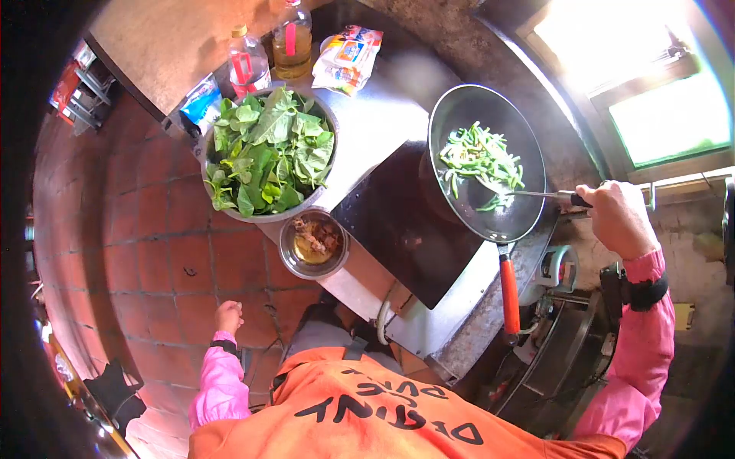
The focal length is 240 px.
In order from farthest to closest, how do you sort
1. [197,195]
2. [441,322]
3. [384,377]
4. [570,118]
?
[197,195] > [441,322] > [570,118] > [384,377]

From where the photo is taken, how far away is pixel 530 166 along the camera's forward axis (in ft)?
1.696

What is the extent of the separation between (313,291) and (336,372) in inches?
39.68

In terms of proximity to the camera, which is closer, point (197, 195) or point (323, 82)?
point (323, 82)

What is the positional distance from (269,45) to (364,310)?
0.811 metres

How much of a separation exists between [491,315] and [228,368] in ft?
2.221

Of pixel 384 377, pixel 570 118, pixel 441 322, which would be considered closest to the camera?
pixel 384 377

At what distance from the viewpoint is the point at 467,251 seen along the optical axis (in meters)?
0.595

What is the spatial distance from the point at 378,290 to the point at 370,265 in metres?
0.071

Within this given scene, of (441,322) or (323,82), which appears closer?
(323,82)

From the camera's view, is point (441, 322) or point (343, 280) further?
point (441, 322)

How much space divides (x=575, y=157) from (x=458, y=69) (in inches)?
17.29

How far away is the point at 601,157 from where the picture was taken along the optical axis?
44.4 cm

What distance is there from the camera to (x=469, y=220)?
0.481 meters

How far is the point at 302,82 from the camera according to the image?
1.874 ft

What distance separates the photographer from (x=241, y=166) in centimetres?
40.1

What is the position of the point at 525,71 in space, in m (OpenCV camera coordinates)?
(0.366, -0.418, 0.421)

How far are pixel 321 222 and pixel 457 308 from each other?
1.587ft

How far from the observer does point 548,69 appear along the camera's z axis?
392mm

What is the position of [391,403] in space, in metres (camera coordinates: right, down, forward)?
(0.008, 0.204, 0.224)

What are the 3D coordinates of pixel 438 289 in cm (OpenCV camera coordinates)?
(13.4, 14.4, 56.4)

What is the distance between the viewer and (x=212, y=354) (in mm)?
326

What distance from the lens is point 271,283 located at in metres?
1.179
